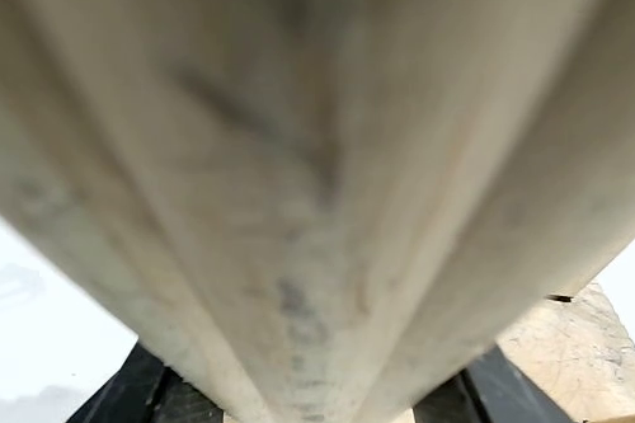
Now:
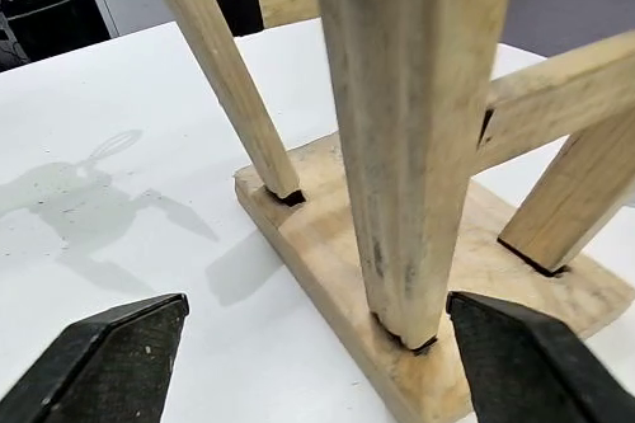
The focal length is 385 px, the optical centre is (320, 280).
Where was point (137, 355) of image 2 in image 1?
on the gripper
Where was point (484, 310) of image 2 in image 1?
on the gripper
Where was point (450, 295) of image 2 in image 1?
on the gripper
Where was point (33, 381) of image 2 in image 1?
on the gripper
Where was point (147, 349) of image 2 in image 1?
on the gripper
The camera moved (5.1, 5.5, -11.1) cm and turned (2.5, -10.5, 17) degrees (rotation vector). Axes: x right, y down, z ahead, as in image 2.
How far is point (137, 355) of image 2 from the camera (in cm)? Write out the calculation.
Same point in image 1: it moves with the camera, so can't triangulate
Depth by eye ≈ 7.8 cm
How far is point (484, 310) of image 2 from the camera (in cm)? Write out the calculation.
Same point in image 1: it moves with the camera, so can't triangulate
Depth by eye ≈ 8.5 cm
